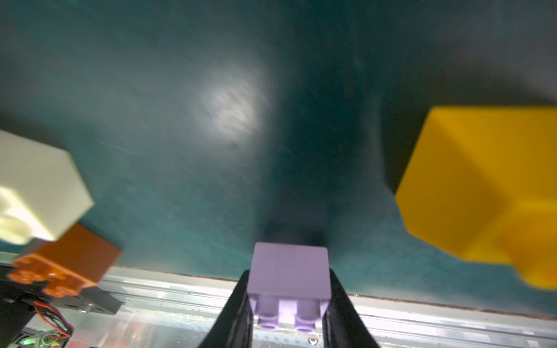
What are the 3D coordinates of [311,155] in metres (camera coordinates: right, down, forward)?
(0.009, -0.005, 0.063)

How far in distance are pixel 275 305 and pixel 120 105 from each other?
8.2 cm

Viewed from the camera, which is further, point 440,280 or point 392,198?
point 440,280

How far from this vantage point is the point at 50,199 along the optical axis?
72 millimetres

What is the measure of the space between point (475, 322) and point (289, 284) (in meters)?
0.148

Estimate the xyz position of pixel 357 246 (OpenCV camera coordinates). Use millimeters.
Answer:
(35, 33, 92)

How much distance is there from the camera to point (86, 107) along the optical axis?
62 millimetres

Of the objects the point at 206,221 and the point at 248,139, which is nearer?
the point at 248,139

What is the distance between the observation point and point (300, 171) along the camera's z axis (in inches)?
2.67

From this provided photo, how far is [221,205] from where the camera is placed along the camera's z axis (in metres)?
0.086

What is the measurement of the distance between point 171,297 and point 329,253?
16.5 cm

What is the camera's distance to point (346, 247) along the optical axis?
9.4 centimetres

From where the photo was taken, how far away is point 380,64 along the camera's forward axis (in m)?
0.045

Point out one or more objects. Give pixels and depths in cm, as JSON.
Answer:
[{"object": "lilac brick", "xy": [289, 268], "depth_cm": 7.9}]

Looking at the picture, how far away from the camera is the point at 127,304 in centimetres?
20.9

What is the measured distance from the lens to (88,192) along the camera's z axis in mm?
93

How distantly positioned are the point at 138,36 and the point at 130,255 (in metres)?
0.138

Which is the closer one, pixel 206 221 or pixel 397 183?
pixel 397 183
